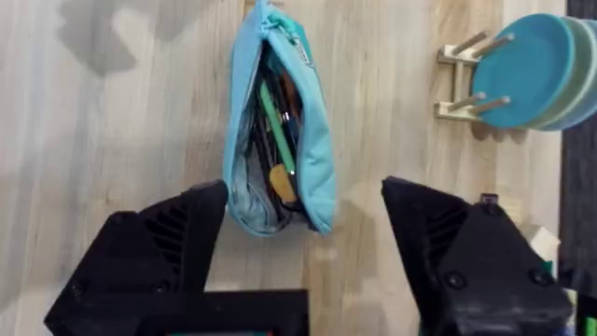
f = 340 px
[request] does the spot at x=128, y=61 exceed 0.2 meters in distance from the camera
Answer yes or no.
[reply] Yes
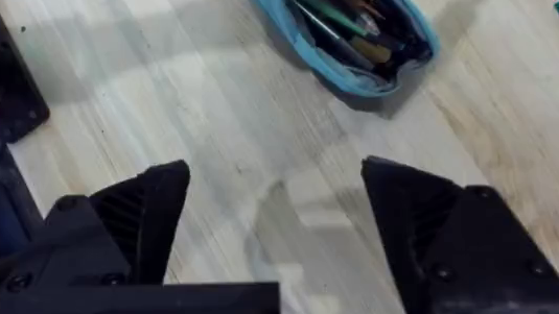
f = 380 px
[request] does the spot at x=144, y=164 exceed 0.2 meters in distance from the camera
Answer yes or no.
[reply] Yes
